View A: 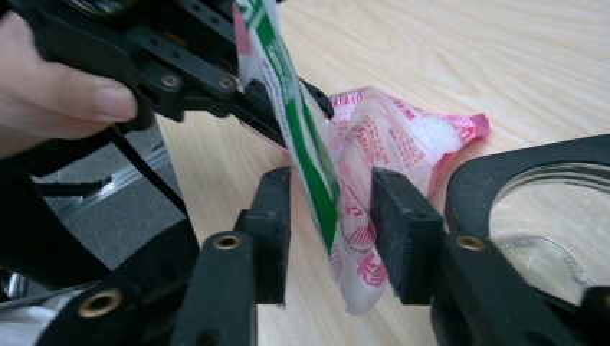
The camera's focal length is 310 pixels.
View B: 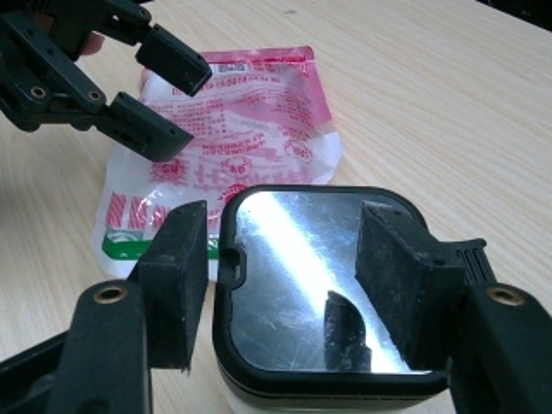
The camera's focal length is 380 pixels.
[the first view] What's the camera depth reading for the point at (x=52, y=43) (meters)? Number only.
0.125
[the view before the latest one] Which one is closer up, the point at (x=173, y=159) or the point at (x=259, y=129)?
point at (x=259, y=129)
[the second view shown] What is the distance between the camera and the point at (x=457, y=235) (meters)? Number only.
0.246
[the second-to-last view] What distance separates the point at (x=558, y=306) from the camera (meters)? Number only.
0.062
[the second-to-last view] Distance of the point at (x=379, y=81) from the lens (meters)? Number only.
0.280
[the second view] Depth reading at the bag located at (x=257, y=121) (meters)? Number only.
0.254
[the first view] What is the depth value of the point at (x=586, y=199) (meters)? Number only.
0.177
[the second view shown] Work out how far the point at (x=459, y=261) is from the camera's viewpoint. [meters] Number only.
0.074
